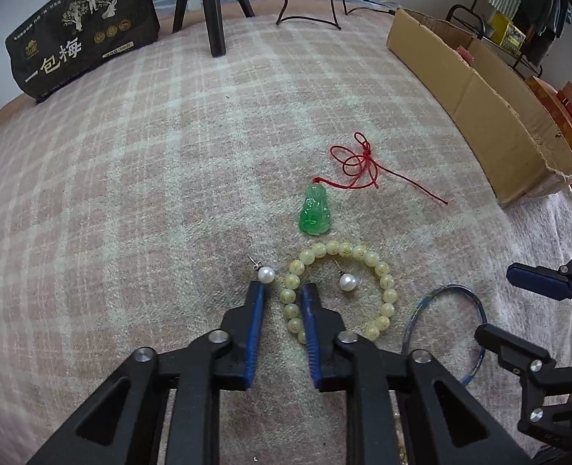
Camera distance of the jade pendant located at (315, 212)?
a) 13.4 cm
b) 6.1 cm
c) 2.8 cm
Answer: a)
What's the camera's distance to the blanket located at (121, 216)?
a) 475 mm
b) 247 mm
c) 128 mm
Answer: c)
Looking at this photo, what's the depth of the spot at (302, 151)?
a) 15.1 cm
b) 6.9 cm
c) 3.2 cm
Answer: a)
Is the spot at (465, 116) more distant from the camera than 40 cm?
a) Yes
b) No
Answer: b)
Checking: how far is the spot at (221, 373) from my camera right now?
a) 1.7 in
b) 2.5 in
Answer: b)
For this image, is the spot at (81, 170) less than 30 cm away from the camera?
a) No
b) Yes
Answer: b)
